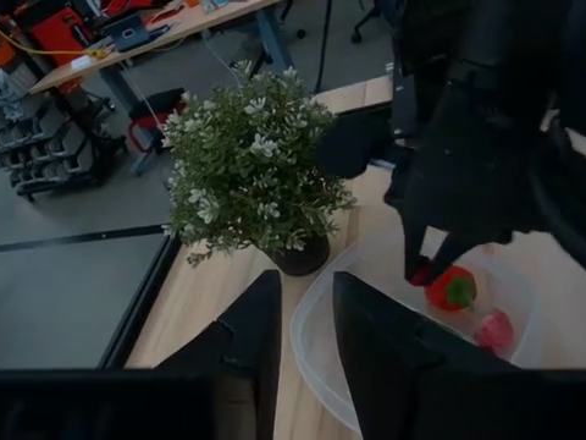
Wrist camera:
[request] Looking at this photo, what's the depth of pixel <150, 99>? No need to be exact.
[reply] Approximately 2.65 meters
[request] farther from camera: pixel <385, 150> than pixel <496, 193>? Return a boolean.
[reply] True
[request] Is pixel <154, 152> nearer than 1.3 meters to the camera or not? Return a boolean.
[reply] False
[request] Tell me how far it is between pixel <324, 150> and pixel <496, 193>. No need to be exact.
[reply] Approximately 0.11 meters
